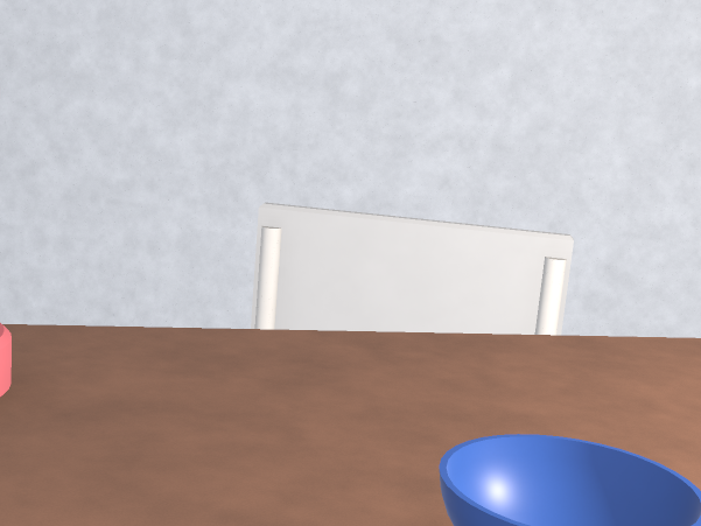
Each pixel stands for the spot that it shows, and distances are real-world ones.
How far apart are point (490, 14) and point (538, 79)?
0.214 metres

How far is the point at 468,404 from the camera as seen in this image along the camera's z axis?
644 mm

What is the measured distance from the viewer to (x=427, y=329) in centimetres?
144.3

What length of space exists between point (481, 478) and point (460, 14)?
8.284 ft

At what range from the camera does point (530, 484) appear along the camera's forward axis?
1.568 ft

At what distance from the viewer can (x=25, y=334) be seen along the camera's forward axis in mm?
706

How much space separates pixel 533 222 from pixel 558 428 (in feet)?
7.756

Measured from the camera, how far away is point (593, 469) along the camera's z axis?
47.7cm

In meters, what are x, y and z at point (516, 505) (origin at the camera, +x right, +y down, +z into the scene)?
(0.073, 0.107, 0.472)

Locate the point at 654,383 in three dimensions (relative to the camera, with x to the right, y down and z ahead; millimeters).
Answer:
(204, 81, 721)

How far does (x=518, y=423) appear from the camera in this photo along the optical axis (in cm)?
61.7

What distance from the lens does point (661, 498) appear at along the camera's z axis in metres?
0.454

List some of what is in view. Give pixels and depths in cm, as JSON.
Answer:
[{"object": "bowl", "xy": [572, 505], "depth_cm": 47.4}]

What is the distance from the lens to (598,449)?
47.7cm

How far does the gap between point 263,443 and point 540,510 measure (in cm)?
15.2
